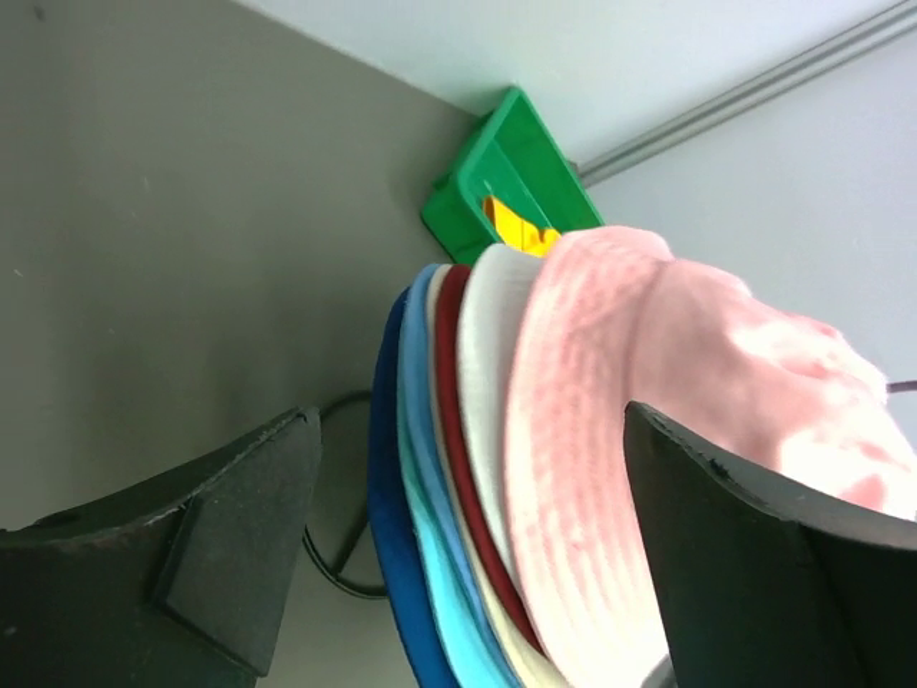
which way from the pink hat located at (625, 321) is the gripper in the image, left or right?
left
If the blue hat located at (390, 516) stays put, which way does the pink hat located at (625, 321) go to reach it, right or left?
left
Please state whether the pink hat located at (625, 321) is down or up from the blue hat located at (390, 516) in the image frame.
up
